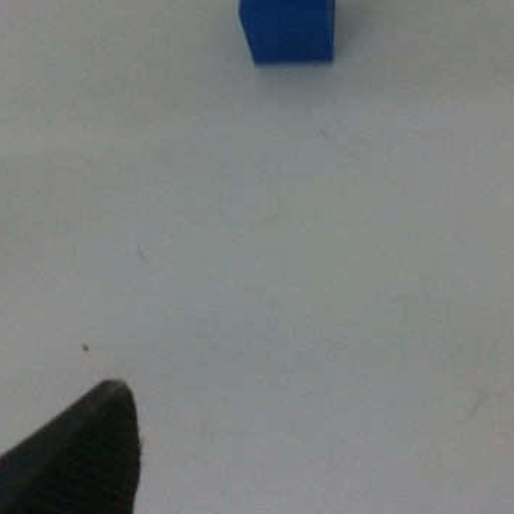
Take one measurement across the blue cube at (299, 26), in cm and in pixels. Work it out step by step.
Actual span ≈ 5.3 cm
Opposite edges: (242, 26), (334, 26)
Apparent span = 334 − 242 = 92 px
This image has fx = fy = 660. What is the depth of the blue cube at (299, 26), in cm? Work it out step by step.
Depth = focal length × actual span / apparent span = 660 × 5.3 / 92 = 38.0 cm
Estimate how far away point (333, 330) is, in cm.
35.6
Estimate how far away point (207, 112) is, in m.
0.418
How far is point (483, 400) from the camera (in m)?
0.332
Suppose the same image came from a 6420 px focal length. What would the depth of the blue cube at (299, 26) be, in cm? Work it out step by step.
Depth = focal length × actual span / apparent span = 6420 × 5.3 / 92 = 369.8 cm
